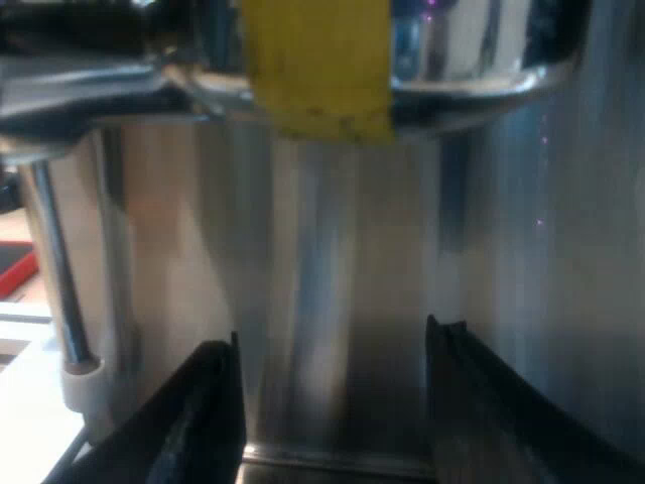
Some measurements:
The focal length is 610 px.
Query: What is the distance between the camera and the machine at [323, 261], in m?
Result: ~0.165 meters.
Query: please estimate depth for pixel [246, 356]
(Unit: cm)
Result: ~18.5 centimeters.
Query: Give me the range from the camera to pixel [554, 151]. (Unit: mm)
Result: ~141 millimeters.
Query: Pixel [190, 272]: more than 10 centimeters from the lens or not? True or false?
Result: True.
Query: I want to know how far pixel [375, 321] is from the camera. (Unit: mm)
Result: ~171 millimeters.
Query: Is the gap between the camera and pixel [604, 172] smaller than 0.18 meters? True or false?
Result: True.
